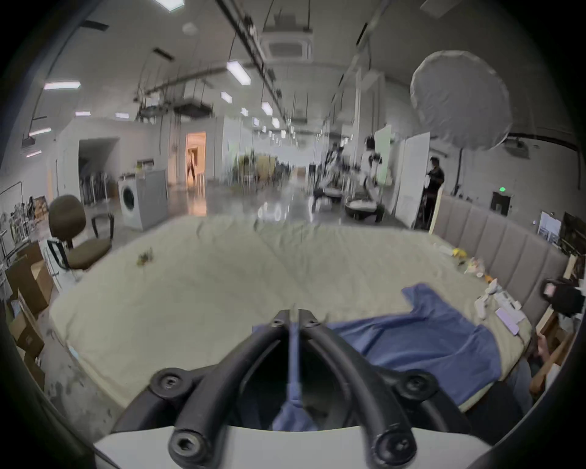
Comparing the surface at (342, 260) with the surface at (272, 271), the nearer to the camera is the surface at (272, 271).
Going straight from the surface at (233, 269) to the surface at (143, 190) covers 2.25 m.
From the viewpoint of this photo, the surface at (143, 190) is 1.70 m away.
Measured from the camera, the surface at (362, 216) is 2.88 m away.
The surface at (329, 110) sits 6.45 m from the camera.
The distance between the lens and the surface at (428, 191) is 3.24 m.
